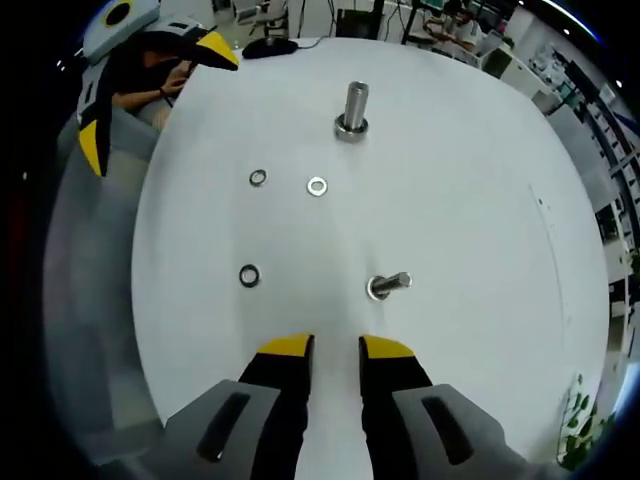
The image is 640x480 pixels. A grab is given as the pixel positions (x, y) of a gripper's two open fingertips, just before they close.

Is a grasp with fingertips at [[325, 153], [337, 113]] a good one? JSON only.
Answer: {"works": false, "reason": "finger_hits_object"}

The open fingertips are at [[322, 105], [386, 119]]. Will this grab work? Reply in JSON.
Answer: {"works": true}

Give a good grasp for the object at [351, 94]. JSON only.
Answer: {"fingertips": [[320, 107], [387, 116]]}

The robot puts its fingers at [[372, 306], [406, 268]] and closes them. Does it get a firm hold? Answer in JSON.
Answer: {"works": true}

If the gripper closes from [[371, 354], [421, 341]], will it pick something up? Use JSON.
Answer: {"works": false, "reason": "misses"}

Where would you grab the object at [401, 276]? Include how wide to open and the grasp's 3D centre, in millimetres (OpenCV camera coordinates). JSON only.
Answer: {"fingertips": [[362, 289], [412, 281]], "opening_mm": 37, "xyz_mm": [41, 28, 140]}

